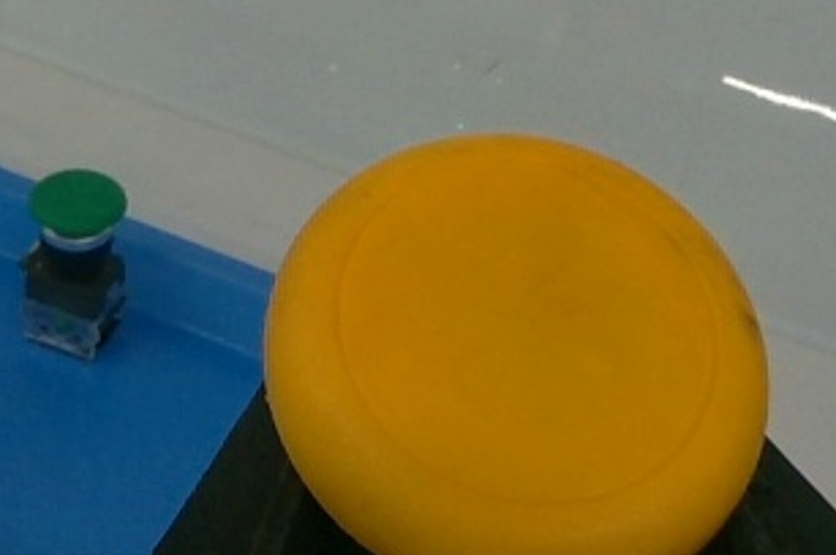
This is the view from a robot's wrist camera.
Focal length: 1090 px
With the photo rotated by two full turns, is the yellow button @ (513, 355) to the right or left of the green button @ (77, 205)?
right

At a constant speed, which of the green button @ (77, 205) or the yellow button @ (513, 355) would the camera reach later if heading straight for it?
the green button

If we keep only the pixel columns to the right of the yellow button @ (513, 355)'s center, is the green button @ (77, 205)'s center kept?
no

